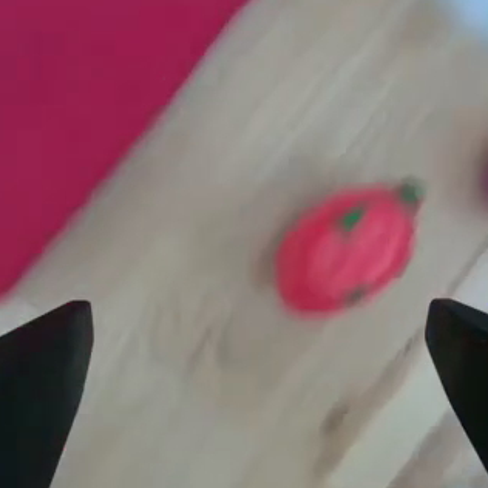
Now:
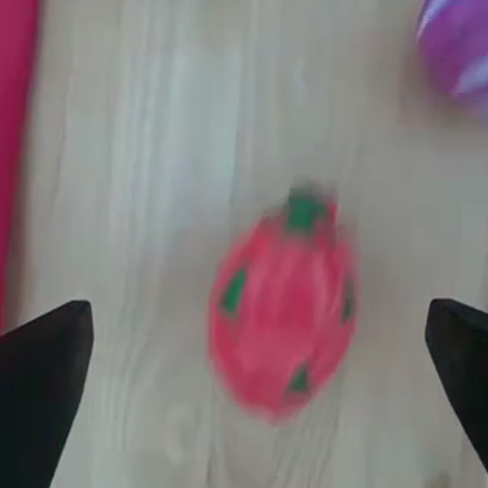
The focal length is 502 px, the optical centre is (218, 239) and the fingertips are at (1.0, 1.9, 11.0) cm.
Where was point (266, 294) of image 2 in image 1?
[363, 233]
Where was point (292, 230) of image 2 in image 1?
[403, 202]
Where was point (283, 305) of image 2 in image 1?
[371, 246]
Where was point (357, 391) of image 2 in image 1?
[335, 326]
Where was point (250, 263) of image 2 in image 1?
[365, 208]
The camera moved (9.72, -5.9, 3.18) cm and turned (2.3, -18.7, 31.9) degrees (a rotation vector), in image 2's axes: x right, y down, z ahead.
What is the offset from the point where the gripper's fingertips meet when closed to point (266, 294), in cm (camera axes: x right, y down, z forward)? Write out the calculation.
Match in image 1: (363, 233)
Lens distortion: small
Without the rotation = (363, 233) rotated by (-2.3, 18.7, -31.9) degrees = (531, 116)
Parallax in x = 531 - 266 = 265 px
Pixels from centre = 531 - 218 = 313 px
Depth = (focal length * move right - pixels from centre * move ahead) / parallax = (502 * 9.72 - 313 * 3.18) / 265 = (4879.44 - 995.34) / 265 = 3884.1 / 265 = 14.7 cm
Right of the camera = (x - centre x) * depth / focal length = (266 - 218) * 14.7 / 502 = 1.4 cm
Down from the camera = (y - centre y) * depth / focal length = (294 - 239) * 14.7 / 502 = 1.6 cm
From the fingertips = (right, down, depth) - fingertips = (1.4, 1.6, 14.7) - (1.0, 1.9, 11.0) = (0.4, -0.3, 3.7) cm
Is that point where the fingertips would close? no
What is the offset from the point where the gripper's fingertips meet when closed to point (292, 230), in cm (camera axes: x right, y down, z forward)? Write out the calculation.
Match in image 1: (403, 202)
Lens distortion: small
Without the rotation = (403, 202) rotated by (-2.3, 18.7, -31.9) degrees = (556, 58)
Parallax in x = 556 - 292 = 264 px
Pixels from centre = 556 - 218 = 338 px
Depth = (focal length * move right - pixels from centre * move ahead) / parallax = (502 * 9.72 - 338 * 3.18) / 264 = (4879.44 - 1074.84) / 264 = 3804.6 / 264 = 14.4 cm
Right of the camera = (x - centre x) * depth / focal length = (292 - 218) * 14.4 / 502 = 2.1 cm
Down from the camera = (y - centre y) * depth / focal length = (230 - 239) * 14.4 / 502 = -0.3 cm
From the fingertips = (right, down, depth) - fingertips = (2.1, -0.3, 14.4) - (1.0, 1.9, 11.0) = (1.1, -2.2, 3.4) cm
Is that point where the fingertips would close? no
